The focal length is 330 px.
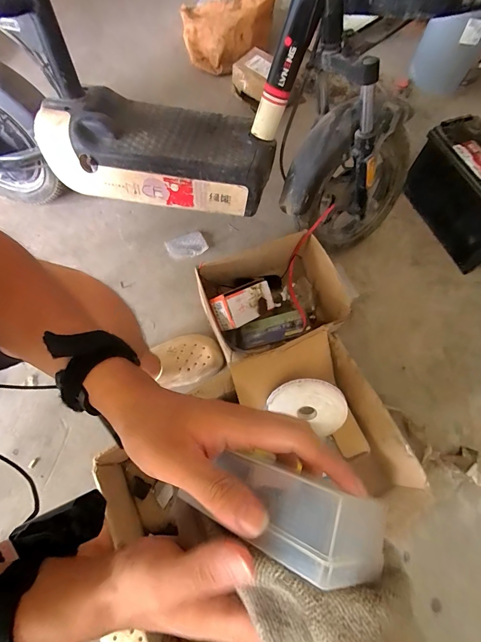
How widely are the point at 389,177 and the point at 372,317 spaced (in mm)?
412

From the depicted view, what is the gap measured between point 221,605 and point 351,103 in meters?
0.896

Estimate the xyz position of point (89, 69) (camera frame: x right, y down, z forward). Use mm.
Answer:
(-546, -906, 1205)

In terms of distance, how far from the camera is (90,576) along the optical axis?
20.8 centimetres

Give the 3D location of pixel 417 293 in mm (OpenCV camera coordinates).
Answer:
(532, -82, 1006)

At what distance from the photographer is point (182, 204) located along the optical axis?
2.758ft

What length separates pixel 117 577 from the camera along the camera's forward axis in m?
0.194

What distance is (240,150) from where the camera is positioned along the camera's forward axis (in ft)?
2.605

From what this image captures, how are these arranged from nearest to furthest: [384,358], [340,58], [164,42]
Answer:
[340,58], [384,358], [164,42]

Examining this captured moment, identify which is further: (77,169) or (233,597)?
(77,169)

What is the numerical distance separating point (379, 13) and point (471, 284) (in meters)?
0.790

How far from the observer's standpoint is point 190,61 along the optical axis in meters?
1.366

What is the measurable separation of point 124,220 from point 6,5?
55.1cm

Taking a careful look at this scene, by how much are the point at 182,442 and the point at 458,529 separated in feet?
3.014

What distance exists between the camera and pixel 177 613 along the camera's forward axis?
6.99 inches

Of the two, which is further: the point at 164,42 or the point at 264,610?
the point at 164,42

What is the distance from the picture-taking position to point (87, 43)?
122.3 centimetres

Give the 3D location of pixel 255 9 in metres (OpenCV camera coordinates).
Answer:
(0.057, -1.168, 1.252)

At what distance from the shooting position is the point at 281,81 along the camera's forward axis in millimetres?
713

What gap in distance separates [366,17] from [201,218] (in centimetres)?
64.4

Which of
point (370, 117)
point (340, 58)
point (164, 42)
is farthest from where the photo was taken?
point (164, 42)

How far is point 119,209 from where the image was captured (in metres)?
1.105

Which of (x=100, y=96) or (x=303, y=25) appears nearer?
(x=303, y=25)
